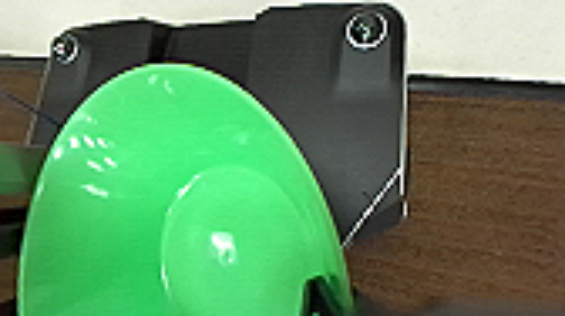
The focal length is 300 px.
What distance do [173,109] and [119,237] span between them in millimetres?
85

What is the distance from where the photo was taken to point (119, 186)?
180 mm

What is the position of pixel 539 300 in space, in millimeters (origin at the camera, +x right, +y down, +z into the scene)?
(511, 284, 599)

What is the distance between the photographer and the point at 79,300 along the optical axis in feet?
0.56

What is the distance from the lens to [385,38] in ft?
1.37

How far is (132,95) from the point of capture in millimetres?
162

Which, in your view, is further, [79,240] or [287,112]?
[287,112]

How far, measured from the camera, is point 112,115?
6.67 inches

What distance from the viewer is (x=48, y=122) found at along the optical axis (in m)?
0.54

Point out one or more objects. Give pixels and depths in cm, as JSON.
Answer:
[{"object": "light green bowl", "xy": [169, 210], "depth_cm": 18.8}]

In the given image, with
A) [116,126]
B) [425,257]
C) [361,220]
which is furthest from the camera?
[425,257]

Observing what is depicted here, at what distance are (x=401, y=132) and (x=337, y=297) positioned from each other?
13.00 inches

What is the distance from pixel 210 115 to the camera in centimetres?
15.8

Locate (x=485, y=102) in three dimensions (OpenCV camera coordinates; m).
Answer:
(0.421, -0.115, 0.626)

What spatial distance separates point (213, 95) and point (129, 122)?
61 millimetres

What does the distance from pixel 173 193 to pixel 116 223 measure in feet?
0.12

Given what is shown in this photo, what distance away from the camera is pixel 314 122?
1.390 feet

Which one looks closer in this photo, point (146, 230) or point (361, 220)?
point (146, 230)
